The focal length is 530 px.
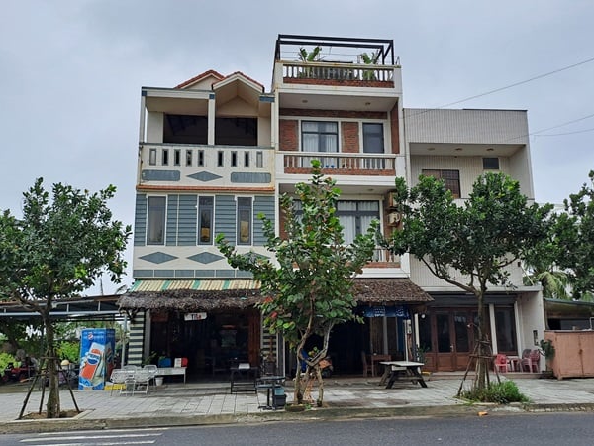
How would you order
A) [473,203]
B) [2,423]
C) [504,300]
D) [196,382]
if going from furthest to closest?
[504,300]
[196,382]
[473,203]
[2,423]

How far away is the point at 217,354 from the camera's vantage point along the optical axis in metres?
18.7

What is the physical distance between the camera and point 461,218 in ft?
41.9

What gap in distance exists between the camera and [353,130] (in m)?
20.2

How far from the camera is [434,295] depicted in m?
20.0

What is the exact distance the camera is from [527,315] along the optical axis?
66.1ft

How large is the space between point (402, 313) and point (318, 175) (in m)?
6.98

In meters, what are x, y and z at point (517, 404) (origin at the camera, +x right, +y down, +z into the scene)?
(5.00, 4.12, 11.83)

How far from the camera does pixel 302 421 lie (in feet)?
35.5

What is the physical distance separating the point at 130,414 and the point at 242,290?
5515mm

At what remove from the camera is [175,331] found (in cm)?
1844

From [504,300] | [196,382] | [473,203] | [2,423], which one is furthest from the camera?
[504,300]

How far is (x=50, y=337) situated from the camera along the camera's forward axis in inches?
452

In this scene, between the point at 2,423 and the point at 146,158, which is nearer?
the point at 2,423

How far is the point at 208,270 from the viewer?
1779 centimetres

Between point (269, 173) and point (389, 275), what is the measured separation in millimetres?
5504

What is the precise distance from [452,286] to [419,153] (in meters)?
5.40

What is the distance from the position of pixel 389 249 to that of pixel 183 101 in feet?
32.1

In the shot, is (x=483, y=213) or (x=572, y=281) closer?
(x=483, y=213)

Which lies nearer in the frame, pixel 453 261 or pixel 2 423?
pixel 2 423

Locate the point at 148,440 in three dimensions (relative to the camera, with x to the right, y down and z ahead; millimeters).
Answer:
(-2544, 3739, 9207)

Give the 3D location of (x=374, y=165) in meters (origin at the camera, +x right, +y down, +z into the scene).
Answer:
(2.80, -2.09, 18.96)

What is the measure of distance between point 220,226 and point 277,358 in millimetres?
4822
